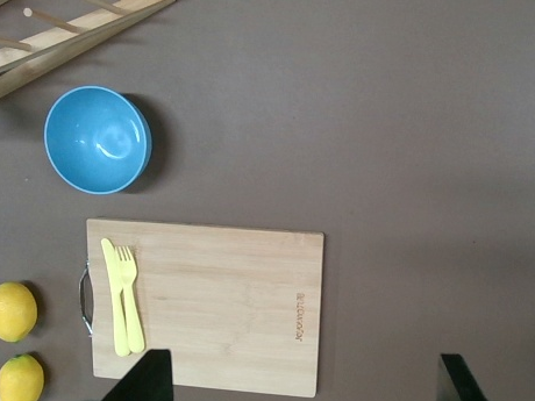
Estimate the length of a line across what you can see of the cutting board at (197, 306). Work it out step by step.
Physical size ≈ 32.5 cm
Edge pixels: (94, 300), (319, 315)
Size in the image = √((319 - 94)² + (315 - 300)²) = 225 px
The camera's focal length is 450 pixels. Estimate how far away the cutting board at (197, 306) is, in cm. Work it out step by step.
Distance from the camera = focal length · physical size / size in the image = 450 · 32.5 / 225 = 65.0 cm
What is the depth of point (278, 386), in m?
0.644
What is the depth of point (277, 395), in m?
0.656
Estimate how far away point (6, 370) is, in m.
0.641
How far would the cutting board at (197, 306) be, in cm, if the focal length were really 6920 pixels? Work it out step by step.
Distance from the camera = focal length · physical size / size in the image = 6920 · 32.5 / 225 = 999.6 cm
